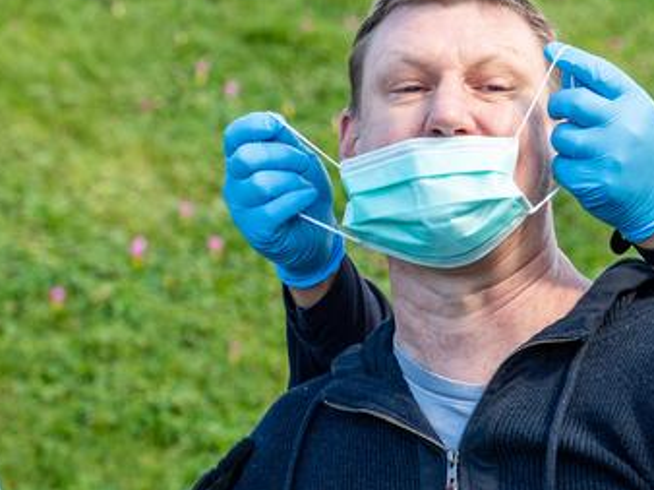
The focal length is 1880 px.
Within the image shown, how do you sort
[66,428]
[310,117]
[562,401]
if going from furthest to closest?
[310,117] > [66,428] > [562,401]

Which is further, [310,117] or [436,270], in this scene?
[310,117]

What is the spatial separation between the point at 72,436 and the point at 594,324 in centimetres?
511

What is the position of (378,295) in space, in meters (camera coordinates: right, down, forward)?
(0.11, 0.11, 4.21)

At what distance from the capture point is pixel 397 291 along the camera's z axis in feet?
11.4

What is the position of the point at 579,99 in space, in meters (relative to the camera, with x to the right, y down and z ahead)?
(0.42, -0.24, 3.16)

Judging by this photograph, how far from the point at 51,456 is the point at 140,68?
11.8 feet

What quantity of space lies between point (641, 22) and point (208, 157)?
337 centimetres

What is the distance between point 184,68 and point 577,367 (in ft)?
26.3

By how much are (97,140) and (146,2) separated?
1.60 m

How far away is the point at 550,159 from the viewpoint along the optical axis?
3457 mm

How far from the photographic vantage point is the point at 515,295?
3.37 m

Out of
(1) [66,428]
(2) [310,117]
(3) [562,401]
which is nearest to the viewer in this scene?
(3) [562,401]

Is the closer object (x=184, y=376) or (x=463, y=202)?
(x=463, y=202)

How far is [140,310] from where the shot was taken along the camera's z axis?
8687 mm

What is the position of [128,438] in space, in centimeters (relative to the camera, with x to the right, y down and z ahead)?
(-85, 82, 803)

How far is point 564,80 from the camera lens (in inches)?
134

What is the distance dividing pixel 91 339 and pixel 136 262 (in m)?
0.69

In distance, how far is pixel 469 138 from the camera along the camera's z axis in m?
3.37

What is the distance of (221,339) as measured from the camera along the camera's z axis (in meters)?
8.60

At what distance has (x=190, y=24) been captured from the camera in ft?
37.2

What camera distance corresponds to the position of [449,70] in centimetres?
343
